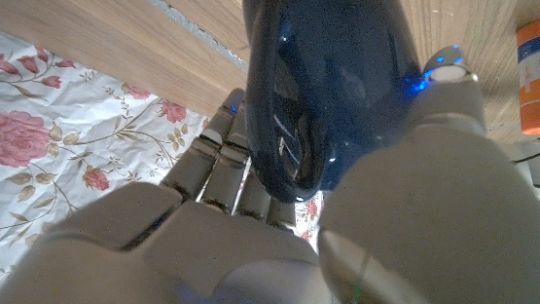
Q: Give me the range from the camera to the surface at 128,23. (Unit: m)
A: Approx. 0.269 meters
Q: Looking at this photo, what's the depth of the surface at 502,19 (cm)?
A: Approx. 22.7 centimeters
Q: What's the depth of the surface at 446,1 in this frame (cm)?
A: Approx. 21.2 centimeters
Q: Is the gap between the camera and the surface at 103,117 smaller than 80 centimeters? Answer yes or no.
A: Yes
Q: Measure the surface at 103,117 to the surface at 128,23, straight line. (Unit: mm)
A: Approx. 199 millimeters
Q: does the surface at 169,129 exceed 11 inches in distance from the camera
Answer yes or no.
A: Yes
